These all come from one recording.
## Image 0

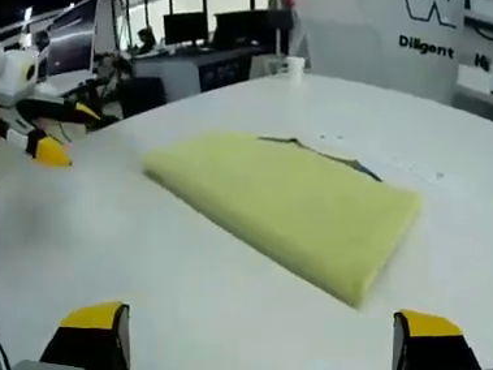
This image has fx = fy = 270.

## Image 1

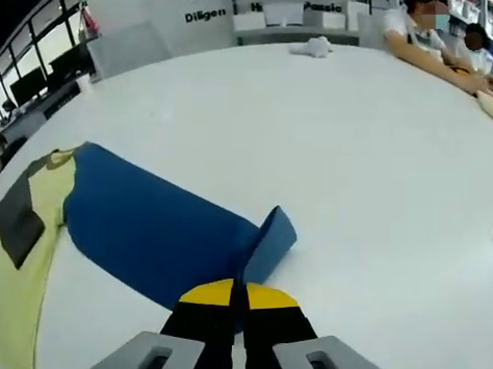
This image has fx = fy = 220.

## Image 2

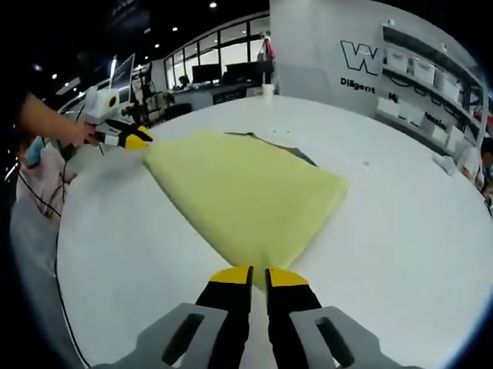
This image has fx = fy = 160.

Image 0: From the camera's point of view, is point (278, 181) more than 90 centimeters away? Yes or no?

no

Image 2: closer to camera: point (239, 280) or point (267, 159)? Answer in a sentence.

Point (239, 280) sits closer.

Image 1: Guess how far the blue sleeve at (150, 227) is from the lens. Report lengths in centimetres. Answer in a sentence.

That's 19.7 centimeters.

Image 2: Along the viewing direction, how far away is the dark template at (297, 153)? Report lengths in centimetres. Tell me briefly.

Approximately 28.4 centimeters.

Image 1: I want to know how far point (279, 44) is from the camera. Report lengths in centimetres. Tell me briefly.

About 72.5 centimeters from the camera.

